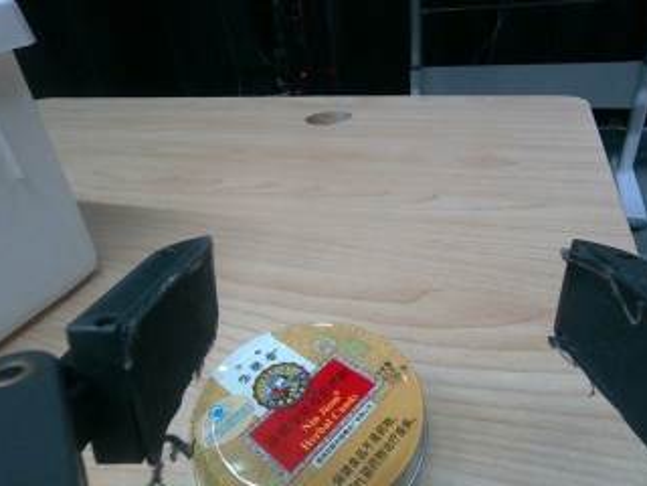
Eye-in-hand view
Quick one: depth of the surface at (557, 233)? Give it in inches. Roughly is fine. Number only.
9
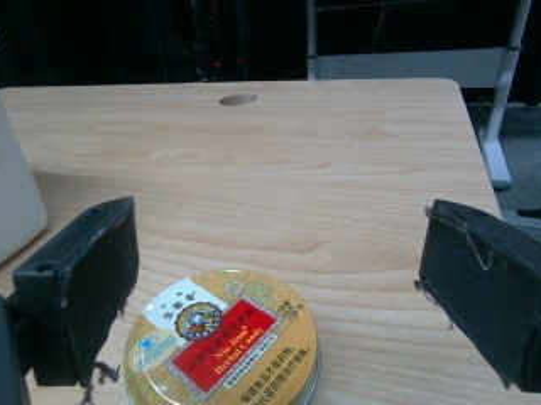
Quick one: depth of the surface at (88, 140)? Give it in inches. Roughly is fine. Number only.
15
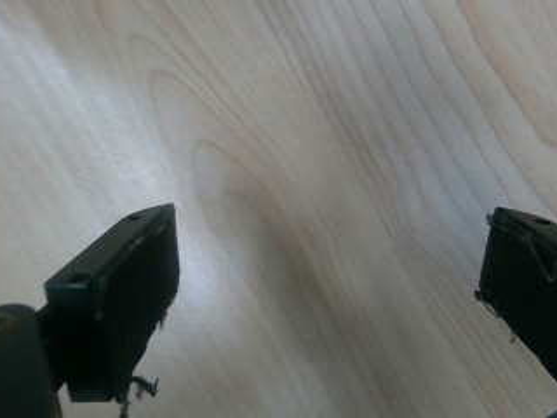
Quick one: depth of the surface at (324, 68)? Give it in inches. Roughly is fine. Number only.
6
